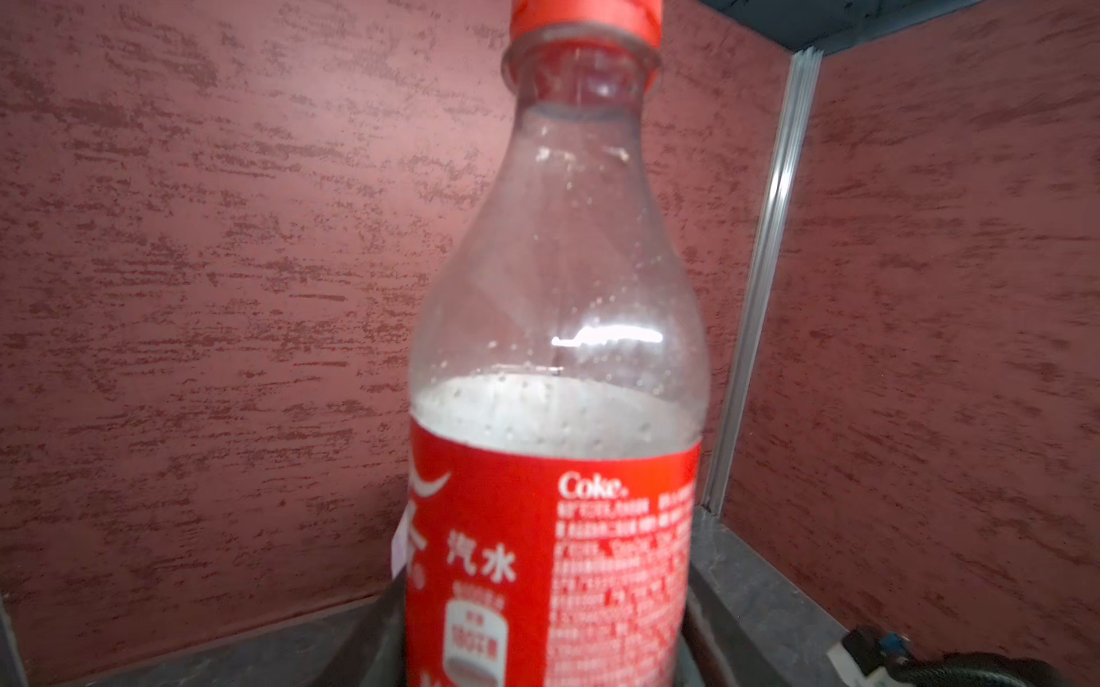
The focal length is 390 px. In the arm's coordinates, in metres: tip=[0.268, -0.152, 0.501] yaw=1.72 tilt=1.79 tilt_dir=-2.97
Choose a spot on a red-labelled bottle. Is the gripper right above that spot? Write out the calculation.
Red-labelled bottle: at (513, 502)
Where the gripper would land: (542, 564)
Gap right in the image ≈ -0.008 m
Gap up in the image ≈ -0.030 m (measured parallel to the ground, though from here the point appears above the landing spot)
Image right, in the arm's axes = (cos(yaw), sin(yaw)) = (cos(1.72), sin(1.72)) = (-0.149, 0.989)
Image up, in the arm's axes = (-sin(yaw), cos(yaw)) = (-0.989, -0.149)
Move = gap right × image right + gap up × image up = -0.008 × (-0.149, 0.989) + (-0.030) × (-0.989, -0.149) = (0.031, -0.003) m
Target = tip + move = (0.268, -0.152) + (0.031, -0.003) = (0.299, -0.155) m
Distance to move = √(0.031² + (-0.003)²) = 0.031 m
Lined up (within 0.02 m)? 0.031 ≥ 0.02, so no
